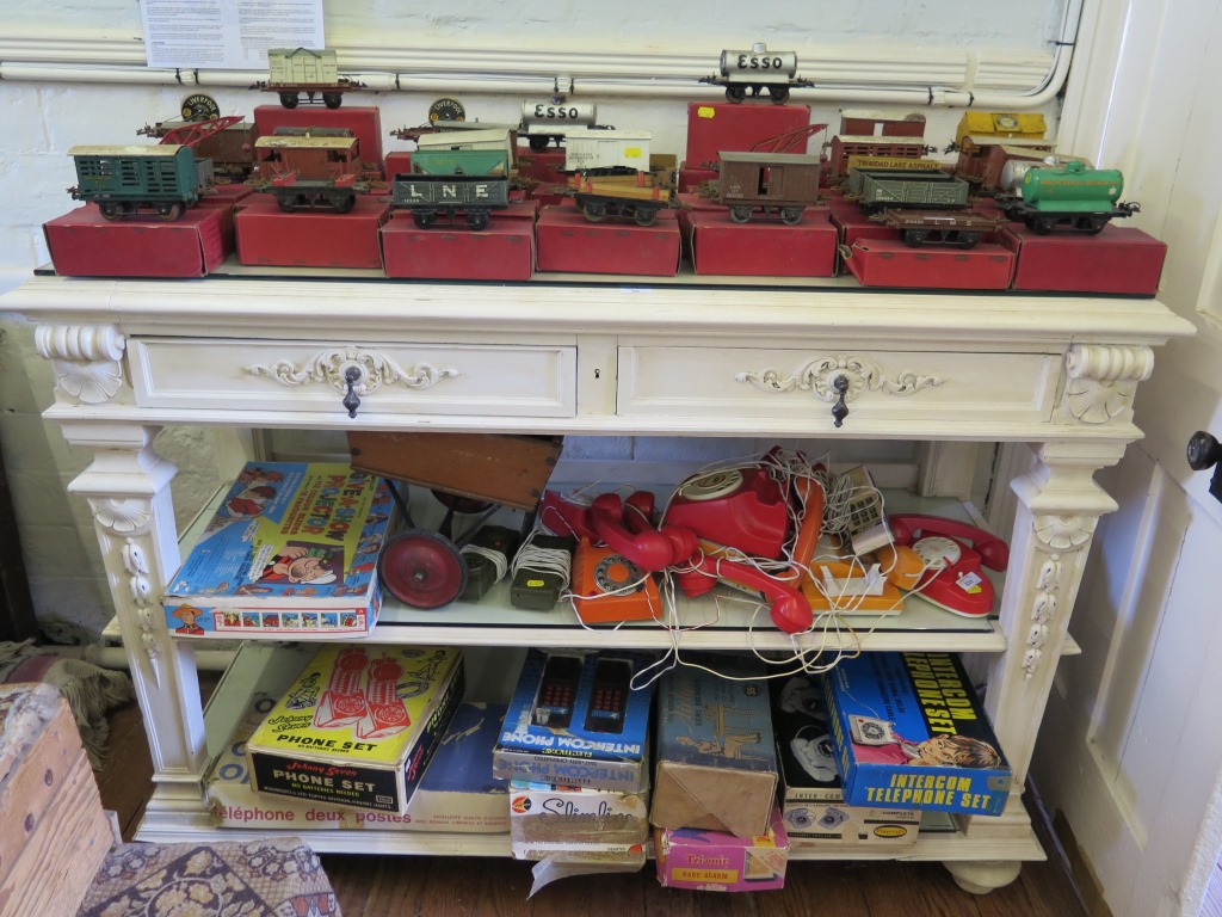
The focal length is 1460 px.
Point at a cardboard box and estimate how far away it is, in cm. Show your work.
Location: (426, 811)
Edges: (207, 792), (505, 781)
Span in pixels = sqrt((505 - 207)^2 + (792 - 781)^2) = 298 px
Real span: about 38.5 cm
Distance = focal length * real span / span in pixels = 1460 * 38.5 / 298 = 188.6 cm
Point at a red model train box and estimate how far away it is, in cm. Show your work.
Location: (139, 244)
Edges: (48, 246), (232, 241)
Span in pixels = sqrt((232 - 48)^2 + (246 - 241)^2) = 184 px
Real span: about 20.1 cm
Distance = focal length * real span / span in pixels = 1460 * 20.1 / 184 = 159.5 cm
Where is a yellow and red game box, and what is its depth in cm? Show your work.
Location: (358, 726)
Edges: (253, 782), (461, 668)
Span in pixels = sqrt((461 - 253)^2 + (782 - 668)^2) = 237 px
Real span: about 30.3 cm
Distance = focal length * real span / span in pixels = 1460 * 30.3 / 237 = 186.7 cm
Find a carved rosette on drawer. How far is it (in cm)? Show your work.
Location: (353, 371)
Edges: (246, 369), (458, 374)
Span in pixels = sqrt((458 - 246)^2 + (374 - 369)^2) = 212 px
Real span: about 23.8 cm
Distance = focal length * real span / span in pixels = 1460 * 23.8 / 212 = 163.9 cm
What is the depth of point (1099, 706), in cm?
194.7
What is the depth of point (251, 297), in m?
1.585
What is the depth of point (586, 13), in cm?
195.2
